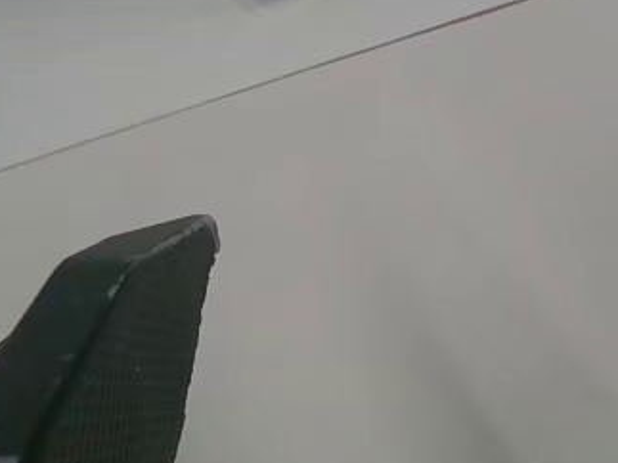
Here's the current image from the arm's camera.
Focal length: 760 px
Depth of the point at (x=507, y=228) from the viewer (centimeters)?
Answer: 21.7
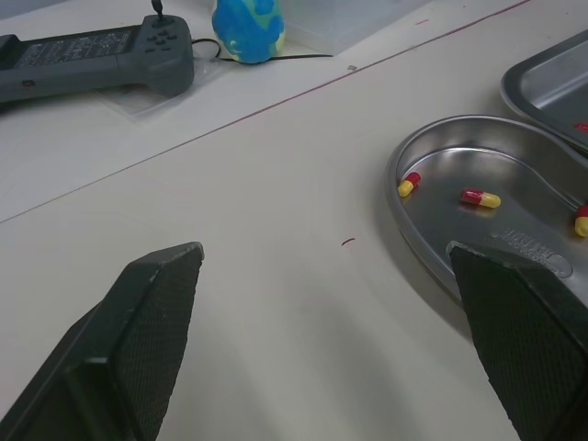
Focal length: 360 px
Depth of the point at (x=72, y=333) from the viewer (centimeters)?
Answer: 6.0
